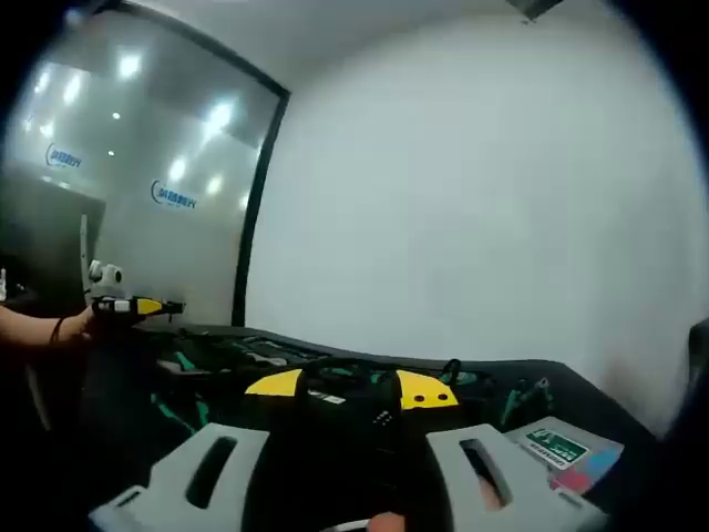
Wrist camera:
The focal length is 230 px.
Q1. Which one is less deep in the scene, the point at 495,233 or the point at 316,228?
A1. The point at 495,233.

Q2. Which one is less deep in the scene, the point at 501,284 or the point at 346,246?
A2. The point at 501,284.

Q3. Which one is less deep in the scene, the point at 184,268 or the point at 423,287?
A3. The point at 423,287.

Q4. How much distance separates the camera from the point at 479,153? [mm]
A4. Approx. 591 mm.

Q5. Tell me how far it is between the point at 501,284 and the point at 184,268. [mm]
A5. Approx. 1177 mm.

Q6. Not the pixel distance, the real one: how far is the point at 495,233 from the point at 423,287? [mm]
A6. Approx. 255 mm.

